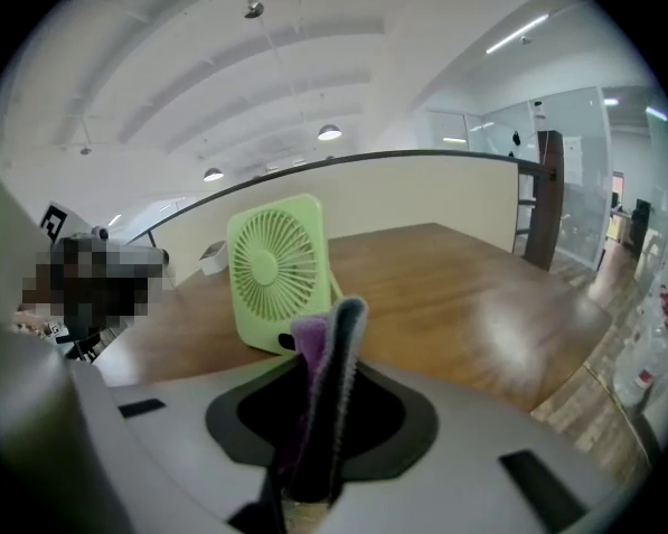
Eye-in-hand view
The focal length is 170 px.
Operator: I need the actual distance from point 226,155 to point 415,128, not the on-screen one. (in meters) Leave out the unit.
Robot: 5.08
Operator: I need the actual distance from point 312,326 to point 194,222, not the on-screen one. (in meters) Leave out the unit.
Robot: 0.79
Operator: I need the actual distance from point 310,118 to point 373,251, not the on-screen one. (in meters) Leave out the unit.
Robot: 5.08
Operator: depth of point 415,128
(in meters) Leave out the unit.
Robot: 2.45
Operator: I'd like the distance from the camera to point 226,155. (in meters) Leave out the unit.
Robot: 4.04
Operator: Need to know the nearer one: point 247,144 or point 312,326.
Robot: point 312,326
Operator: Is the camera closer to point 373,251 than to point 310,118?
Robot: yes
